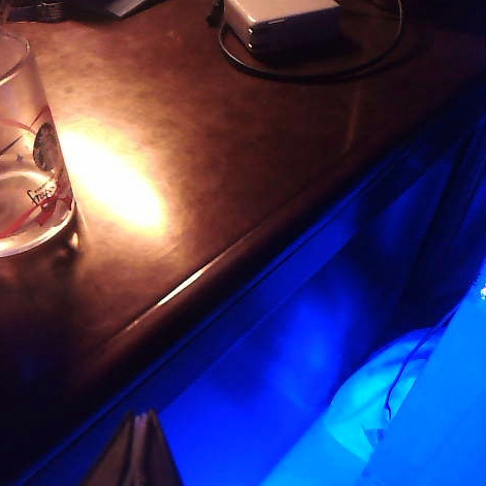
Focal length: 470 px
### Does the white power adapter appear on the right-hand side relative to the gripper? Yes or no?
Yes

### The white power adapter — how far ahead of the fingertips along the approach axis? Tell me briefly.
353 mm in the pointing direction.

